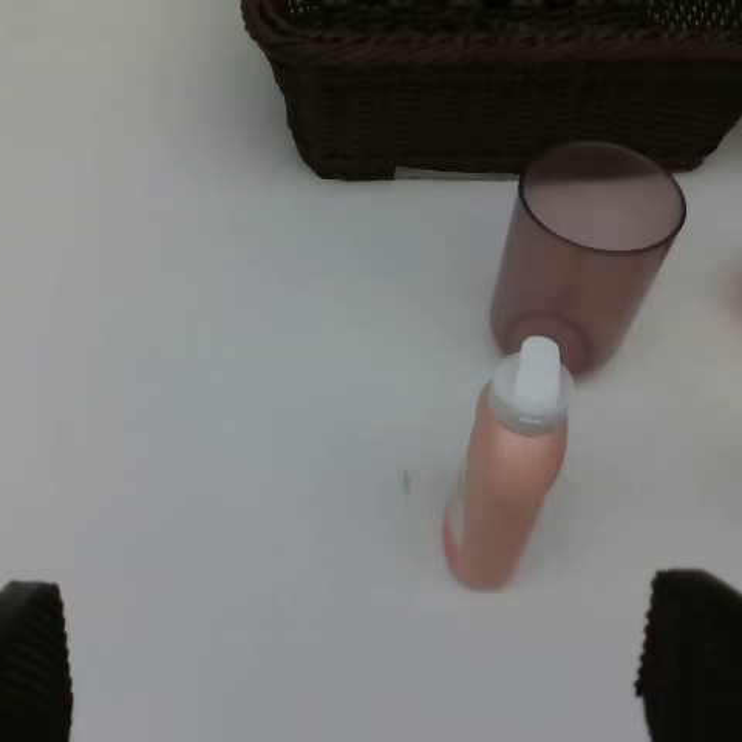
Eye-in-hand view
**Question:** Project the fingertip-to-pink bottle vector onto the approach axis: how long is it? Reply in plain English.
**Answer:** 19.1 cm along the approach axis.

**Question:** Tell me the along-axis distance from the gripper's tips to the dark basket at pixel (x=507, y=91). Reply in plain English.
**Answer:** Roughly 39.3 cm.

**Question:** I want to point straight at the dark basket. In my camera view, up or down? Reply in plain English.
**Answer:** The gripper should go up.

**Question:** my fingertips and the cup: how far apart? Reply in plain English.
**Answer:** Close to 28.6 cm.

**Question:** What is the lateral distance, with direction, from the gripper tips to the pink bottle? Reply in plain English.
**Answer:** Approximately 6.1 cm to the right.

